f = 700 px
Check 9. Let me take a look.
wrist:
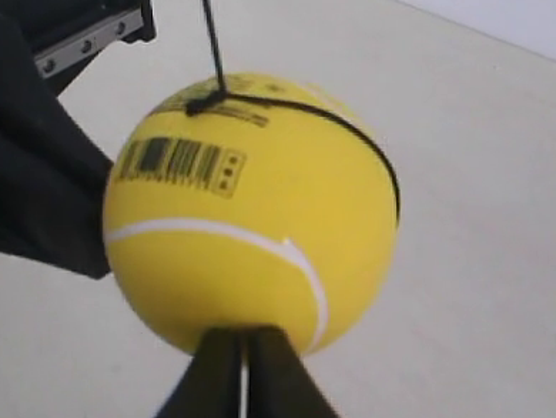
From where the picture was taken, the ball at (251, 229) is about 11.1 cm away.
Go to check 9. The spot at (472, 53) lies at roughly 60.0 cm from the camera.
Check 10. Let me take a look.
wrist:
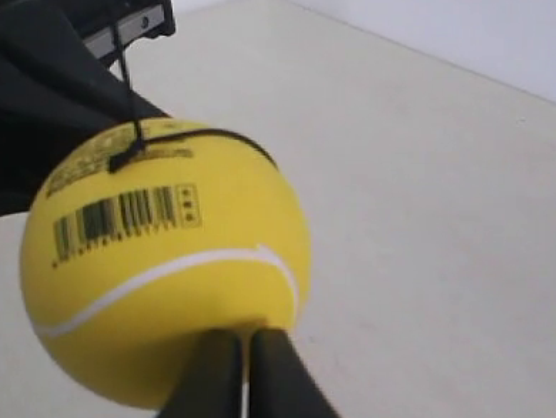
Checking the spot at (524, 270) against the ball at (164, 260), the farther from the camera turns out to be the spot at (524, 270).
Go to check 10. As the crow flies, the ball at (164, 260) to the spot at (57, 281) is 1.9 cm.
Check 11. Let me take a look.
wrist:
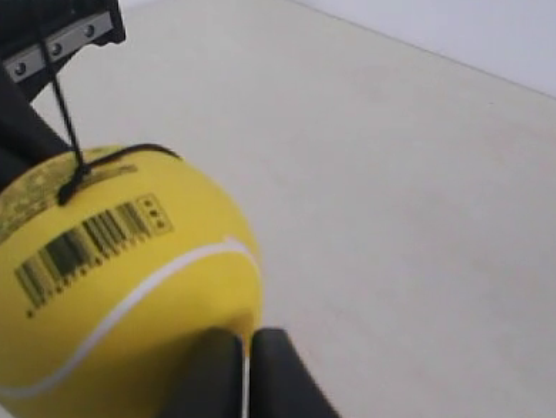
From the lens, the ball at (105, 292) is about 10.2 cm away.
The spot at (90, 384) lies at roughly 10.4 cm from the camera.
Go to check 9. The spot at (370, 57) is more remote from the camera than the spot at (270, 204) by 50.4 cm.
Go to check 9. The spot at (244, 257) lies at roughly 11.1 cm from the camera.
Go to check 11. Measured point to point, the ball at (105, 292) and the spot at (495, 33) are 55.7 cm apart.
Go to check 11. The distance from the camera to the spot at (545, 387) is 34.5 cm.
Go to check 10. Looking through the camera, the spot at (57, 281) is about 11.3 cm away.
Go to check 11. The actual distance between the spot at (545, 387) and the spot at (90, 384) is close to 29.2 cm.
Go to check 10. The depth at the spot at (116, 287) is 10.9 cm.
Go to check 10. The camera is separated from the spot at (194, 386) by 9.4 cm.
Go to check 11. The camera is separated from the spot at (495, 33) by 59.4 cm.
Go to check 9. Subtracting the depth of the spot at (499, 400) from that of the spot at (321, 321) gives -20.4 cm.
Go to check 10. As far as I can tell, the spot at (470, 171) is 52.5 cm from the camera.
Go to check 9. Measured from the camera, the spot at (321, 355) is 35.2 cm away.
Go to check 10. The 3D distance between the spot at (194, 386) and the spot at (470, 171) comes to 45.9 cm.
